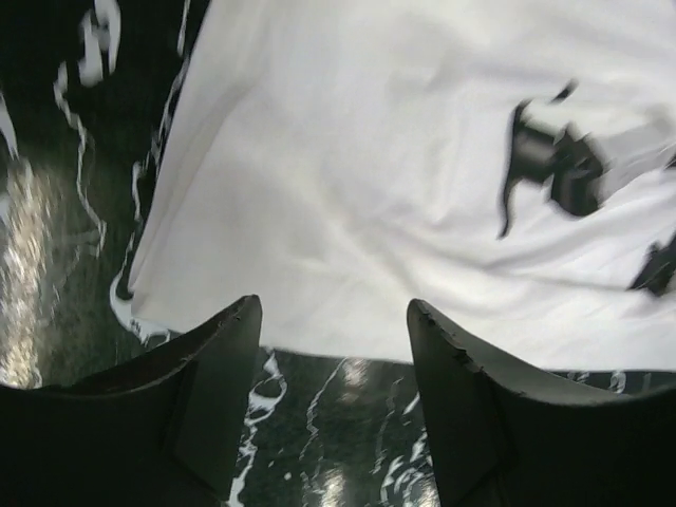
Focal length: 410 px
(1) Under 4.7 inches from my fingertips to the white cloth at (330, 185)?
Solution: yes
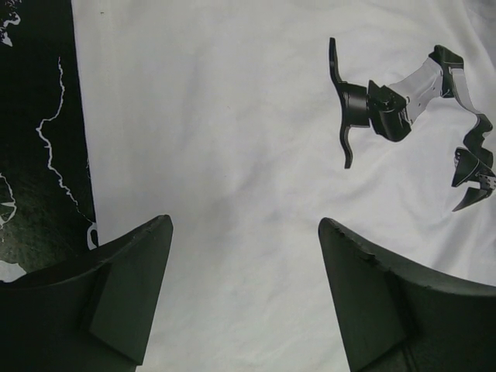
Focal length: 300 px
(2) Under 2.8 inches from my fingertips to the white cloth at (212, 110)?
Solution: no
